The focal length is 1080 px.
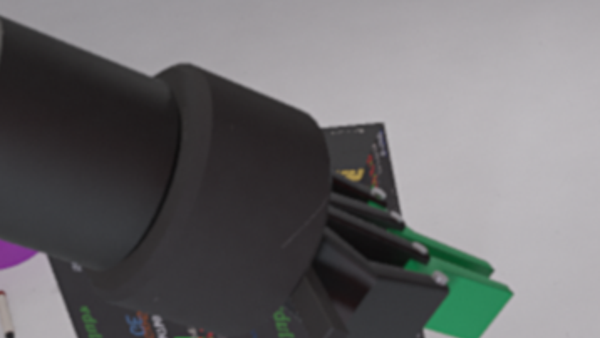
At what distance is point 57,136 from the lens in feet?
0.853

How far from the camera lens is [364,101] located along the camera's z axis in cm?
120.2

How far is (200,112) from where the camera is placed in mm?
281

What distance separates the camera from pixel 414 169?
1.039 meters

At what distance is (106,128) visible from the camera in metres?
0.268

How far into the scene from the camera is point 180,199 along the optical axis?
0.273m
